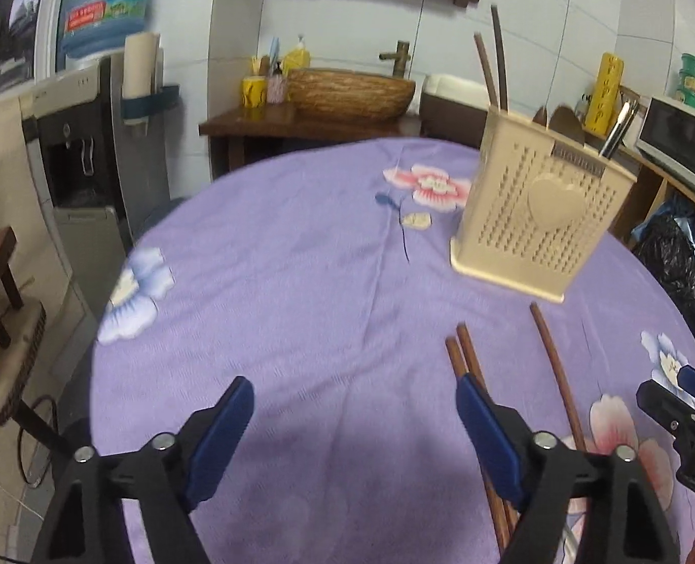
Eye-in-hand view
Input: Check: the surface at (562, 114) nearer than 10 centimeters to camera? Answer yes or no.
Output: No.
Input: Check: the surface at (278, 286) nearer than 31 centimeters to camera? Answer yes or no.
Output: Yes.
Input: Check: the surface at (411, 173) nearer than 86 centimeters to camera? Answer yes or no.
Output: Yes.
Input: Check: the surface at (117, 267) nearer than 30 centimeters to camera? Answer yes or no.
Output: No.
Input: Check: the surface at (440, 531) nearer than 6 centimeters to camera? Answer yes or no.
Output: No.
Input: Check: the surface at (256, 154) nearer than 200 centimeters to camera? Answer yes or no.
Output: Yes.
